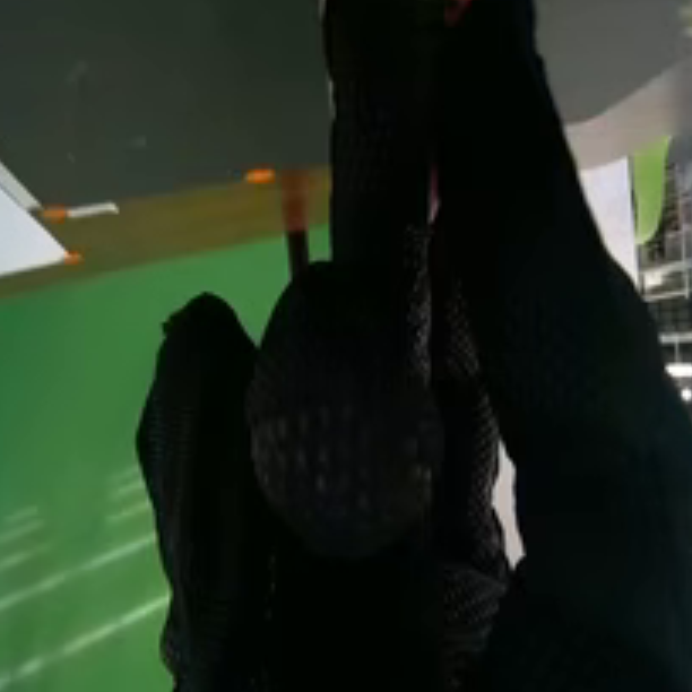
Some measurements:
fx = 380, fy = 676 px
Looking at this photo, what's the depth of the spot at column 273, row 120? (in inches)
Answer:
I'd estimate 7.7 inches.
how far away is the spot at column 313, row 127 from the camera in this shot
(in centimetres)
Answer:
Somewhere near 21.2 centimetres.
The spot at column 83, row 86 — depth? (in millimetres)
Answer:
Looks like 136 millimetres.
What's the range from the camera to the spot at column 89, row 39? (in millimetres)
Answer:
121 millimetres or so.
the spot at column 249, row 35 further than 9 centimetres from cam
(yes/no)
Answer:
Yes.
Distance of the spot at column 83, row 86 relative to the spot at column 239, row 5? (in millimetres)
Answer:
Estimated: 61 millimetres.
